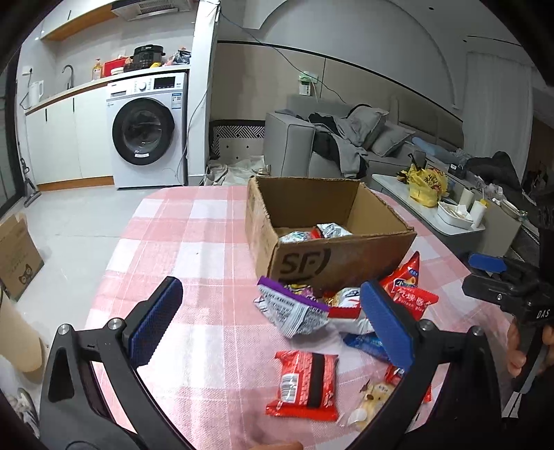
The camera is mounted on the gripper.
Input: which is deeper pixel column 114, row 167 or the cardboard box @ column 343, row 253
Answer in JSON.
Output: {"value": "pixel column 114, row 167"}
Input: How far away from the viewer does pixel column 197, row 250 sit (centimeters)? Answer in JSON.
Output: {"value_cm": 44.9}
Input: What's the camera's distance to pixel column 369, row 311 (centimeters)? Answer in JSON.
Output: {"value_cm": 9.7}
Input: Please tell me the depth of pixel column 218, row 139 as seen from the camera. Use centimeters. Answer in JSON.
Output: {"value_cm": 261.3}
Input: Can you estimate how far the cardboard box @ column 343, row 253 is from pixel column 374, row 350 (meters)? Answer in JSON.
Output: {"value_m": 0.168}
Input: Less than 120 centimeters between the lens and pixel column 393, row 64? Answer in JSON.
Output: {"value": false}
